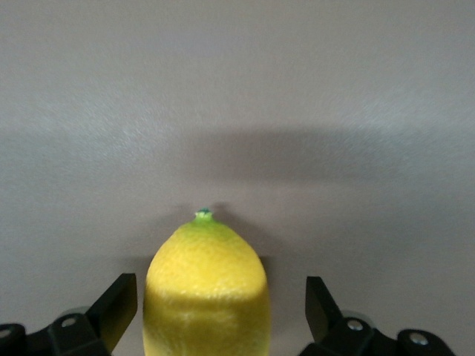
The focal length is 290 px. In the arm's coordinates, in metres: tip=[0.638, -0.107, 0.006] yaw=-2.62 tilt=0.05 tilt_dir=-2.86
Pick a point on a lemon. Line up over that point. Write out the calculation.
Lemon: at (206, 285)
Spot straight below the gripper: (221, 289)
Offset right in the picture: about -0.005 m
Offset up in the picture: about 0.023 m
Picture right, in the arm's axes = (cos(yaw), sin(yaw)) = (cos(-2.62), sin(-2.62)) = (-0.867, -0.498)
Picture up, in the arm's axes = (-sin(yaw), cos(yaw)) = (0.498, -0.867)
Move = offset right * picture right + offset up * picture up = -0.005 * (-0.867, -0.498) + 0.023 * (0.498, -0.867) = (0.016, -0.017) m
Target = tip + move = (0.638, -0.107) + (0.016, -0.017) = (0.654, -0.124) m
Distance to move = sqrt(0.016^2 + (-0.017)^2) = 0.023 m
Lined up already (within 0.02 m)? 0.023 >= 0.02, so no
